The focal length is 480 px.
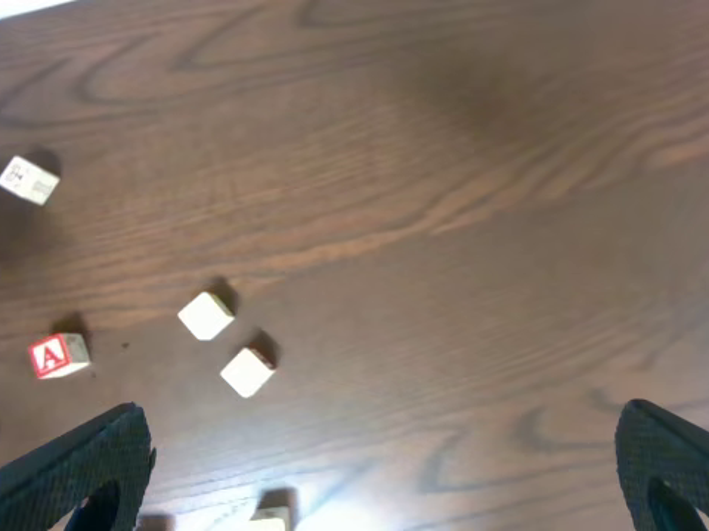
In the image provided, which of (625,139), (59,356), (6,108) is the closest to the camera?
(59,356)

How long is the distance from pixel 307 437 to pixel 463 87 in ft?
1.211

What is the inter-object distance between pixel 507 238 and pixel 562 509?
247 mm

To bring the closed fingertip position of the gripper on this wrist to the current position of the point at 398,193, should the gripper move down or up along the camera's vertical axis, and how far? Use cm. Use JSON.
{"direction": "up", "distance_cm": 10.4}

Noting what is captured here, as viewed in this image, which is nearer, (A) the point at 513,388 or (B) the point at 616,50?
(A) the point at 513,388

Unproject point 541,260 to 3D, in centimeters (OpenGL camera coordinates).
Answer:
(17.7, 0.5, -44.7)

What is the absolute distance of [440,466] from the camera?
1.385 feet

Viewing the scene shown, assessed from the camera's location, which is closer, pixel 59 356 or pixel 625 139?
pixel 59 356

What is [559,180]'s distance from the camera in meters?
0.459

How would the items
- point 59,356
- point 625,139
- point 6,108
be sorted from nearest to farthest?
point 59,356, point 625,139, point 6,108

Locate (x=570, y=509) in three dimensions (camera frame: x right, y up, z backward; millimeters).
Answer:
(190, -215, -412)

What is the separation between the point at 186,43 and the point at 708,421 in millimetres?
623

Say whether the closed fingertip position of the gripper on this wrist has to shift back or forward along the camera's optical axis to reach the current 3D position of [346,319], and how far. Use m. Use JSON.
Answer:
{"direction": "forward", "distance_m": 0.352}

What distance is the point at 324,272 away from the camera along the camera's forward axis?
0.454m

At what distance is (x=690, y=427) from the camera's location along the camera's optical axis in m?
0.076

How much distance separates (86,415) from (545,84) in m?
0.542

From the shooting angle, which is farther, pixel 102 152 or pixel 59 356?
pixel 102 152

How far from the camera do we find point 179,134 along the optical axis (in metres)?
0.483

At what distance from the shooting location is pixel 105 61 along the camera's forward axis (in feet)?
1.636

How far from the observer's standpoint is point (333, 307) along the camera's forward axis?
44.9cm

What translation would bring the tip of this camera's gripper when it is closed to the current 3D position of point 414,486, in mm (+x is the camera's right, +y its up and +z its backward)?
(49, -160, -326)

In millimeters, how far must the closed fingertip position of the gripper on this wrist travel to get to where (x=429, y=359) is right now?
352

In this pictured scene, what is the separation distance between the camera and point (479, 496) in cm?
41.7

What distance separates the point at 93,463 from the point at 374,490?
1.256 ft

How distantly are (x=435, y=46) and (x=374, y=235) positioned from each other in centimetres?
20.8

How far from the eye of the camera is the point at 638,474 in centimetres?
8.4

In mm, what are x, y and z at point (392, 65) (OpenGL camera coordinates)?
(39, 204, -485)
